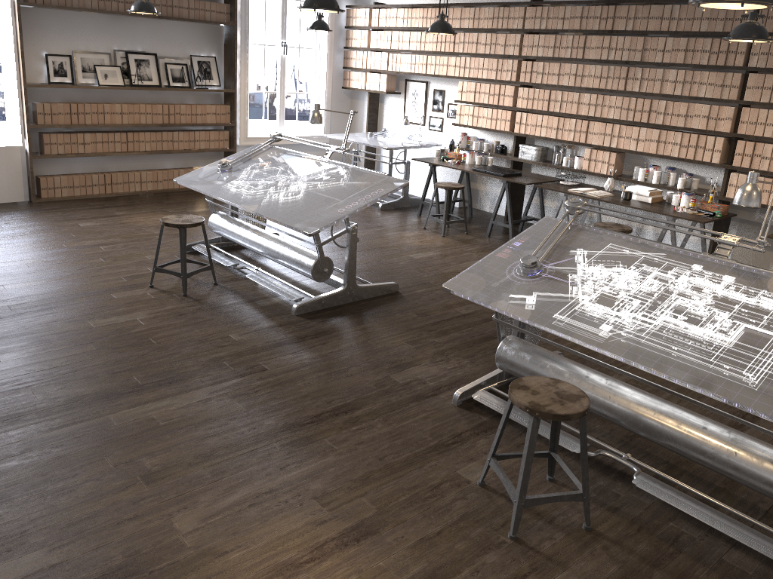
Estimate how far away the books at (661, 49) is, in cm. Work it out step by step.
Edges: (662, 37), (658, 62)
Actual size ≈ 23.7 cm
Size in the image = √((662 − 658)² + (62 − 37)²) = 25 px
Focal length ≈ 670 px
Depth = focal length × actual size ÷ size in the image = 670 × 23.7 ÷ 25 = 635.2 cm
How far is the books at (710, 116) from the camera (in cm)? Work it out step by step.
Edges: (711, 105), (706, 129)
Actual size ≈ 22.1 cm
Size in the image = √((711 − 706)² + (129 − 105)²) = 25 px
Depth = focal length × actual size ÷ size in the image = 670 × 22.1 ÷ 25 = 592.3 cm
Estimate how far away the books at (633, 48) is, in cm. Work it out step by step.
Edges: (634, 36), (631, 61)
Actual size ≈ 23.4 cm
Size in the image = √((634 − 631)² + (61 − 36)²) = 25 px
Depth = focal length × actual size ÷ size in the image = 670 × 23.4 ÷ 25 = 627.1 cm
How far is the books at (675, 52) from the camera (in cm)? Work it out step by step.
Edges: (677, 37), (672, 63)
Actual size ≈ 23.4 cm
Size in the image = √((677 − 672)² + (63 − 37)²) = 26 px
Depth = focal length × actual size ÷ size in the image = 670 × 23.4 ÷ 26 = 603.0 cm
